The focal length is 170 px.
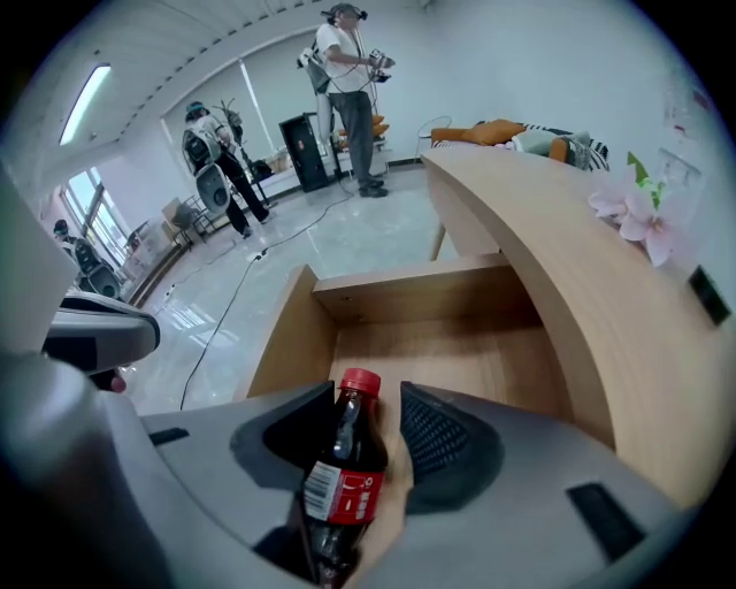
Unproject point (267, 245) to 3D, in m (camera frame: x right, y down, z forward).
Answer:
(-0.786, -0.424, 1.222)

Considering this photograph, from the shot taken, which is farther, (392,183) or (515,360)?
(392,183)

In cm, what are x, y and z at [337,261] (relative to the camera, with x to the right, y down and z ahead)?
(-15.2, -19.0, 85.5)

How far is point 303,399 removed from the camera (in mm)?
70

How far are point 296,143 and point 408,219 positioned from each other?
2.047 metres

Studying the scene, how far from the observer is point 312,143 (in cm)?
174.4

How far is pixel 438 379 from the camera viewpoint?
13.2cm

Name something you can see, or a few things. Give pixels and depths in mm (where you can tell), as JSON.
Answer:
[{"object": "cola bottle", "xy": [345, 460]}, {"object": "back wall", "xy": [414, 292], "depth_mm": 139}]

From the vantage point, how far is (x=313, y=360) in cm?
14.5

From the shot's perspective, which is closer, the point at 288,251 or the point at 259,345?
the point at 259,345

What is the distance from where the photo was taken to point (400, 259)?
0.766 meters

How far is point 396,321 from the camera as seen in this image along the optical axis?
0.175 metres

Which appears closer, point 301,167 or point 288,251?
point 288,251

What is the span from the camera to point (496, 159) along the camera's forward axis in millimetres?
199

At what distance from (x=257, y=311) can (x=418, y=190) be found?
1557mm

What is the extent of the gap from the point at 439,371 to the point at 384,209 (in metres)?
1.275

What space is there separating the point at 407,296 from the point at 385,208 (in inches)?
49.02

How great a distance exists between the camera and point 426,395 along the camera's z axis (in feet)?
0.236
